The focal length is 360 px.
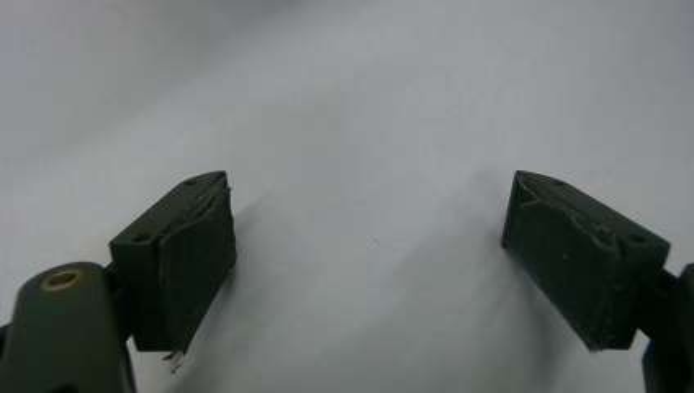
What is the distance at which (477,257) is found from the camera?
0.103m

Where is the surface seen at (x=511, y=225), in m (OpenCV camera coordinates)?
(0.040, 0.007, 0.087)

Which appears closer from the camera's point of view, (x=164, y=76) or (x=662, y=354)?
(x=662, y=354)

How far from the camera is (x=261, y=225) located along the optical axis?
0.108 meters

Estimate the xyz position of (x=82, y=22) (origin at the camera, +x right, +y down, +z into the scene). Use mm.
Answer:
(-110, -73, 146)

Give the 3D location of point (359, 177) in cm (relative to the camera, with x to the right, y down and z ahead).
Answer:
(0.4, -0.6, 11.5)

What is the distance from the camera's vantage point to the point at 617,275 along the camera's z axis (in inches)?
2.37

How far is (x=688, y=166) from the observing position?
4.59 inches

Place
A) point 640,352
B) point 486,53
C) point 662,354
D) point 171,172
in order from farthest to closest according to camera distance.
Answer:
point 486,53 → point 171,172 → point 640,352 → point 662,354

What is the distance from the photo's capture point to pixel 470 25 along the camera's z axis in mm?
145

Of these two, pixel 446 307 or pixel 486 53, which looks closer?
pixel 446 307

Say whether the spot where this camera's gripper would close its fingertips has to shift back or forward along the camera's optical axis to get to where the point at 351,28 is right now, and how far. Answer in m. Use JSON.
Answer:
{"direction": "forward", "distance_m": 0.032}

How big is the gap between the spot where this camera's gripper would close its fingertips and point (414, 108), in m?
0.039

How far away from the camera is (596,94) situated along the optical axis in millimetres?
130

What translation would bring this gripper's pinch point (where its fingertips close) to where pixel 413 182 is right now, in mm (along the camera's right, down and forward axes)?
(11, -6, 2)

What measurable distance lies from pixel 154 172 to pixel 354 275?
73mm

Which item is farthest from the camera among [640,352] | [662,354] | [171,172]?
[171,172]

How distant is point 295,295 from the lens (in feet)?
0.324

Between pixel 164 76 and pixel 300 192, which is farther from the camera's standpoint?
pixel 164 76

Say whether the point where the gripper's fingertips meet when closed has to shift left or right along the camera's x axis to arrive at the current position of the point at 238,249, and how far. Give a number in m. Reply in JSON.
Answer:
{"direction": "left", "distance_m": 0.042}

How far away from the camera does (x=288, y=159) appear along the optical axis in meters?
0.117

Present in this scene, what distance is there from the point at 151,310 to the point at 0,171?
0.100m

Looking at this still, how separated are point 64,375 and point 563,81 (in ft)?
0.525

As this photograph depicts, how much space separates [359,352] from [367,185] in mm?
49

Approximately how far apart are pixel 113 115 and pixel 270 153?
0.060 m

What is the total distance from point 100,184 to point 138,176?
0.039ft

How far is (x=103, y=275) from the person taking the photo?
61 millimetres
